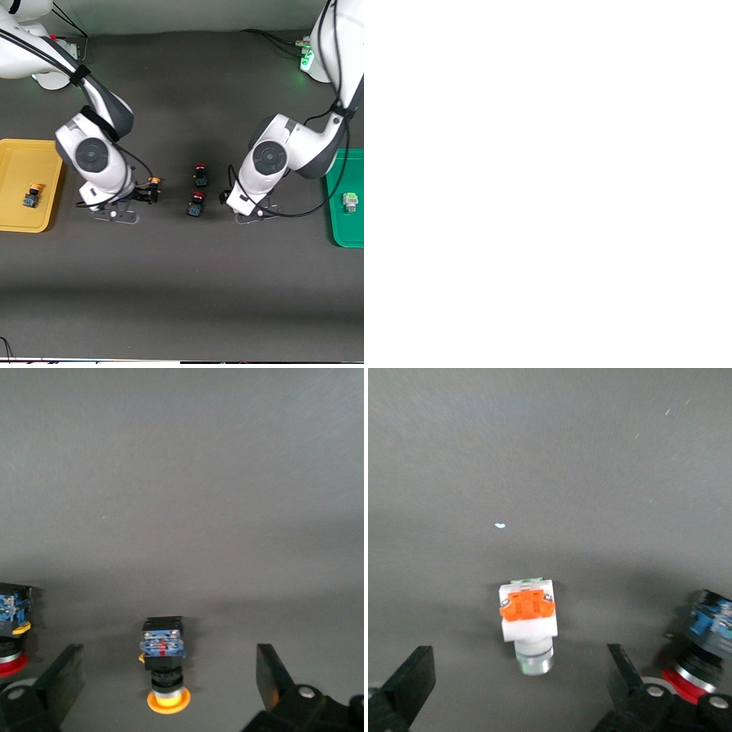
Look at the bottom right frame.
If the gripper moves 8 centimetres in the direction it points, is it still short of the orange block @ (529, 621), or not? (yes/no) No.
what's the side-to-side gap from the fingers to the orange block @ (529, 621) Right by 0.3 centimetres.
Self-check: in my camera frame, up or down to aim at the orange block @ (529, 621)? Up.
